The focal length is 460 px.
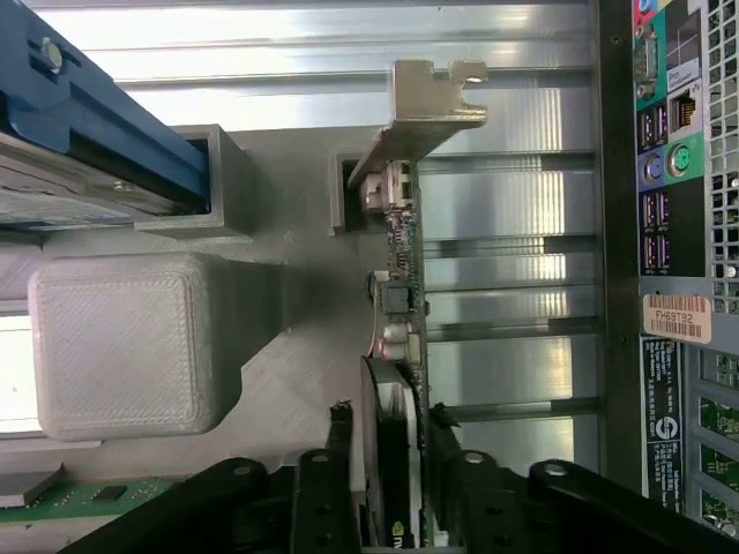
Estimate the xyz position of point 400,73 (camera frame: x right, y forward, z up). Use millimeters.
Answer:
(6, 86, 40)

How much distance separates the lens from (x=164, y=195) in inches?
5.39

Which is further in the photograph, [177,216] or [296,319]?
[296,319]

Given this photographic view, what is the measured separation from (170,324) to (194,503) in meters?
0.039

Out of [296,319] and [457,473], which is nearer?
[457,473]

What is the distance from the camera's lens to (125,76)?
0.210 metres

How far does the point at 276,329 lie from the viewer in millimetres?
189

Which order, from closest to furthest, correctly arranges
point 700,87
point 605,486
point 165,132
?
point 605,486
point 165,132
point 700,87

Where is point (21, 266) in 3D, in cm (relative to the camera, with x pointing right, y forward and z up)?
(-15.4, 19.9, 0.7)

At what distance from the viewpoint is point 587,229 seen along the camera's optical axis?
0.217 metres

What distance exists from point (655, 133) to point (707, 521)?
17.2cm

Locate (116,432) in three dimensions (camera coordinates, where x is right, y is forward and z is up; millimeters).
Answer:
(-38, 67, -22)

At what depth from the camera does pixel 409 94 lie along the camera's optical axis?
86 millimetres

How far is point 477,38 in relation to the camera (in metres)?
0.213

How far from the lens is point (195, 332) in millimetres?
67

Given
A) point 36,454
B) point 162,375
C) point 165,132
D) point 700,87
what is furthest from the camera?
point 36,454

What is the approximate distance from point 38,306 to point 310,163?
0.154 m

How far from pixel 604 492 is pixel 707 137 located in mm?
140

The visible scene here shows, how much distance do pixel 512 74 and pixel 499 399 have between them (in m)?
0.156

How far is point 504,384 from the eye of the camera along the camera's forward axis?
0.220 meters

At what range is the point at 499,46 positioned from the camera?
0.213 m

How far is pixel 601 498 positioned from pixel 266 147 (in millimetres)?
183

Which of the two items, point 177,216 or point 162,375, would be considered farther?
point 177,216
